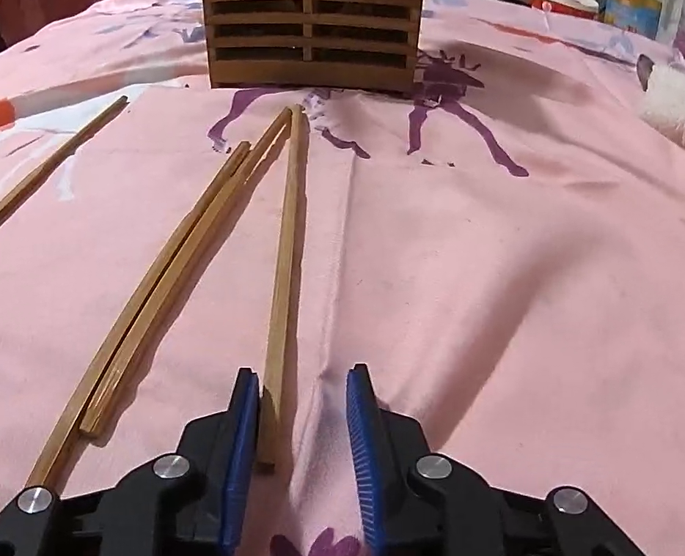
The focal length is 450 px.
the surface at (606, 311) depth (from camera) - 0.15 meters
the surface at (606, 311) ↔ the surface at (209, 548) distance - 0.16 meters
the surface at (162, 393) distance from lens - 0.12 meters
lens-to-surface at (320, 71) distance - 0.28 meters
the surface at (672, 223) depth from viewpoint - 0.19 meters
